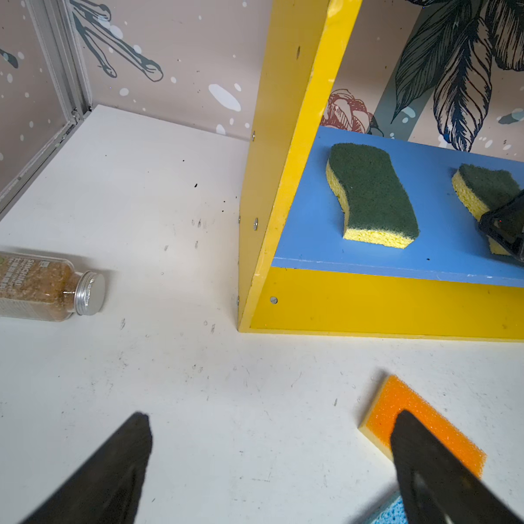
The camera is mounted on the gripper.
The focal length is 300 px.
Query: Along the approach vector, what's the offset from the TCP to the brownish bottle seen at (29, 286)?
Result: approximately 18.0 centimeters
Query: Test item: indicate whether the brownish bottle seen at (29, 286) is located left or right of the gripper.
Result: left
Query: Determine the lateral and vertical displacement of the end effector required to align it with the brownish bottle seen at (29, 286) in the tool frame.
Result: left 22.5 centimeters, down 6.3 centimeters
